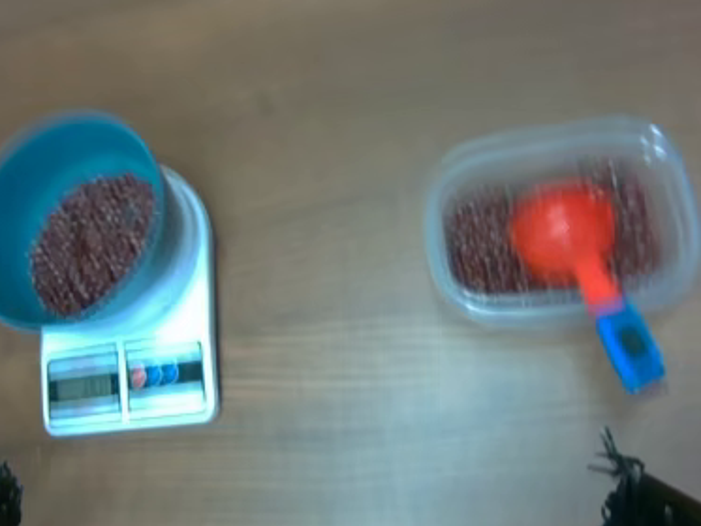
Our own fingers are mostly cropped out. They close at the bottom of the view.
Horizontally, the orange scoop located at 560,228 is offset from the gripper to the right.
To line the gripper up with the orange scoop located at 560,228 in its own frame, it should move 15.6 cm to the right and 6.2 cm down.
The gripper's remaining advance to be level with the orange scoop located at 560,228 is 30.1 cm.
